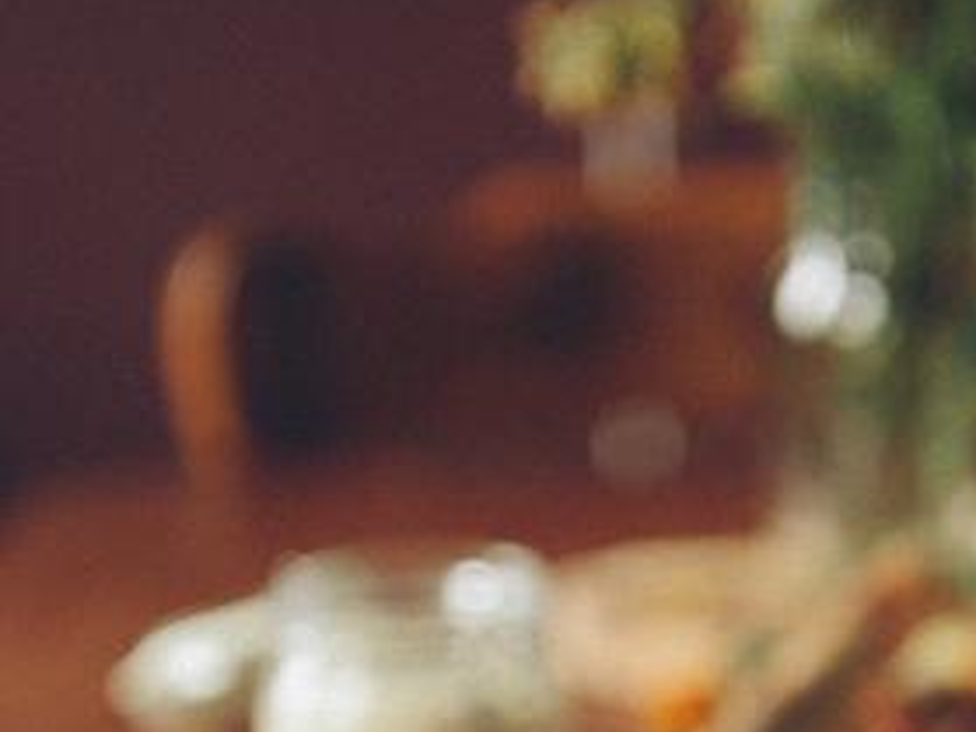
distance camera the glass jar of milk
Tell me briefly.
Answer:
The depth is 93.2 cm.
